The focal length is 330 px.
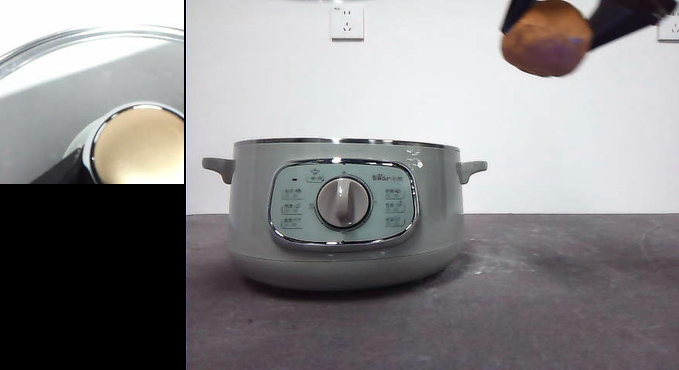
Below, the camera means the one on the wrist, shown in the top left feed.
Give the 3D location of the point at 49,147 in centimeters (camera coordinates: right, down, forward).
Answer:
(-7.8, 10.4, 64.5)

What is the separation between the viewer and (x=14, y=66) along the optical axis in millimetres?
234

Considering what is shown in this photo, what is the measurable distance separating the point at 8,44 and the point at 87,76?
0.613ft

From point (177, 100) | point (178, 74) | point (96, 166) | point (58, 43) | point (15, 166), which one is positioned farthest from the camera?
point (178, 74)

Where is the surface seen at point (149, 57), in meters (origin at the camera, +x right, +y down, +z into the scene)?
(0.142, -0.088, 0.814)

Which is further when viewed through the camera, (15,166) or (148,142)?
(15,166)

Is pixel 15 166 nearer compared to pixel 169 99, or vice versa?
pixel 15 166

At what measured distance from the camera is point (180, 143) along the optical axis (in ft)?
0.33

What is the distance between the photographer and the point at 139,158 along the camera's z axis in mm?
98

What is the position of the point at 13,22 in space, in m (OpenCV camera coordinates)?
(-0.150, -0.136, 0.677)

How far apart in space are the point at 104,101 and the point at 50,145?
0.15 metres

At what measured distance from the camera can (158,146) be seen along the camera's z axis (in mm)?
100

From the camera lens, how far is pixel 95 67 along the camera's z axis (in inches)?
32.01

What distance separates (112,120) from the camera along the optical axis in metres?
0.11

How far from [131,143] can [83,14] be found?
651 mm

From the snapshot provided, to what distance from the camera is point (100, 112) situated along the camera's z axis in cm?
69.3

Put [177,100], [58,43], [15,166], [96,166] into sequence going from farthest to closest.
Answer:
[177,100] → [15,166] → [58,43] → [96,166]

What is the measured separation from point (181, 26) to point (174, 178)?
0.81 m

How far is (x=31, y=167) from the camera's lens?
616 mm

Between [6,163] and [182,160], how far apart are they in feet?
1.88

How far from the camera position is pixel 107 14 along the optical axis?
2.447 ft

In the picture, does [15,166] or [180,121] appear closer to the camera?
[180,121]

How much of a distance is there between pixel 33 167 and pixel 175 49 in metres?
0.45
